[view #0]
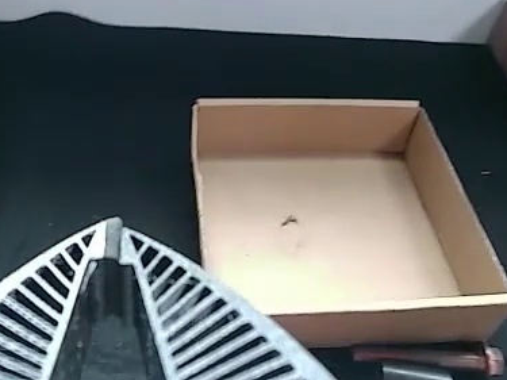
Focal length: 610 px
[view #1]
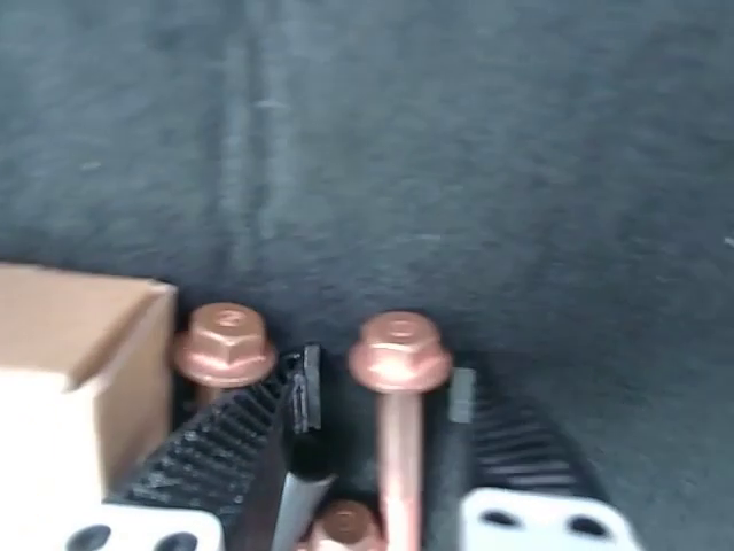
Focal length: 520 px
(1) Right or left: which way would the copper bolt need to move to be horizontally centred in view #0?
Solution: Left
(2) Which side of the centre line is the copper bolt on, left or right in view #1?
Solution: Left
